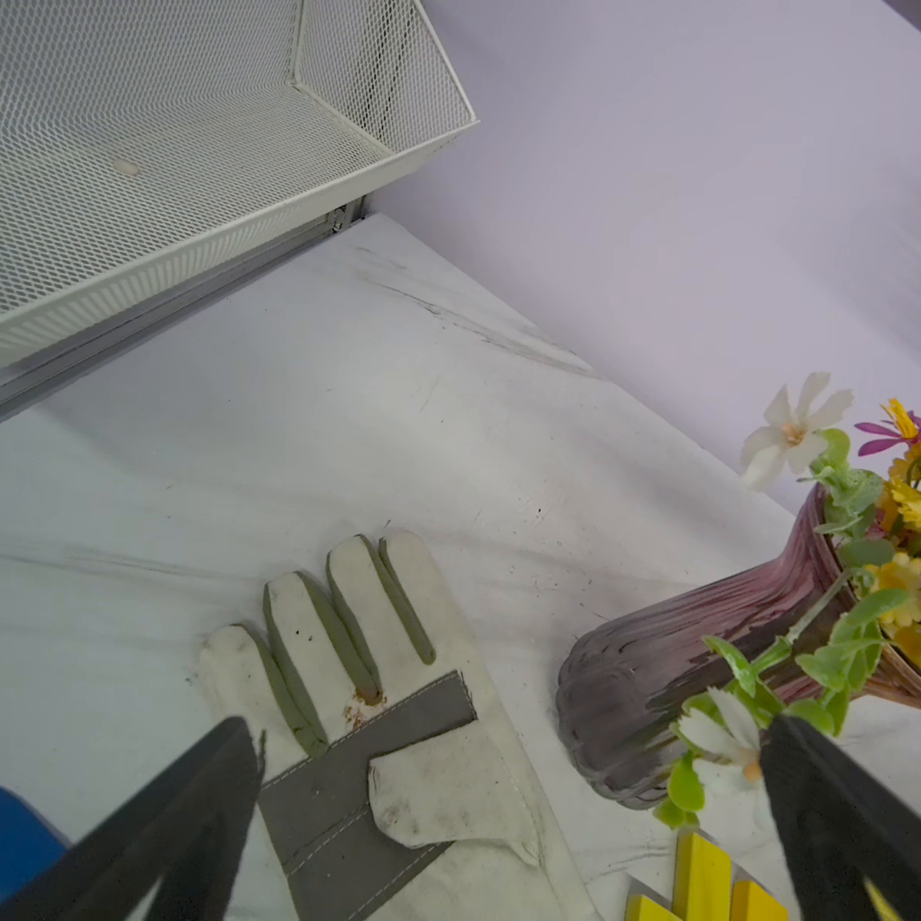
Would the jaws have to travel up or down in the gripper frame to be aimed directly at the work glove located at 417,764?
down
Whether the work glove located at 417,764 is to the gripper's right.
nope
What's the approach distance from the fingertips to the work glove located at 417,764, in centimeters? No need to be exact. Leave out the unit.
12
